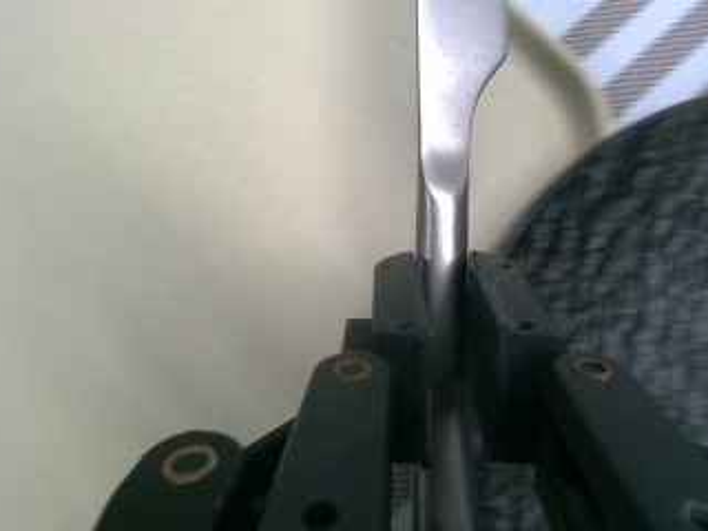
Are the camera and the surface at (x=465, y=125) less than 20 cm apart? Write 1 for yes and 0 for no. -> 1
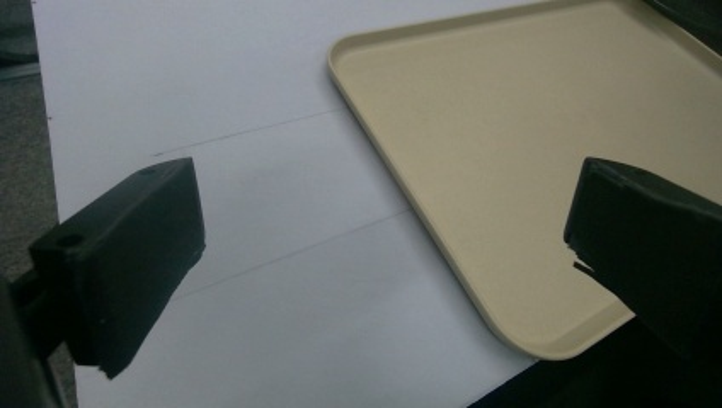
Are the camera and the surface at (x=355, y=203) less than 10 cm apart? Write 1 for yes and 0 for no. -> 0
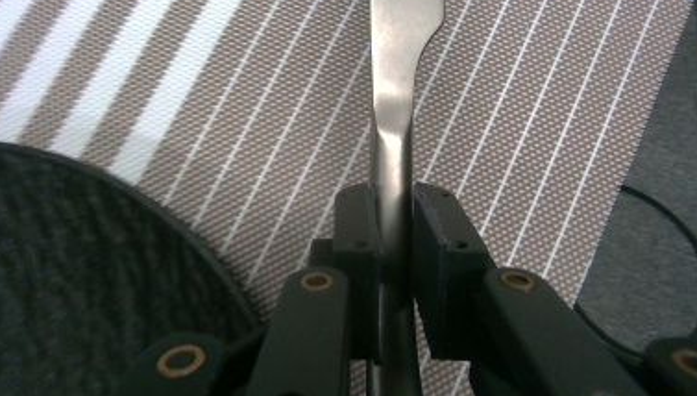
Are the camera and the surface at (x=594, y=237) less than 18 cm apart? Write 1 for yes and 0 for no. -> 1
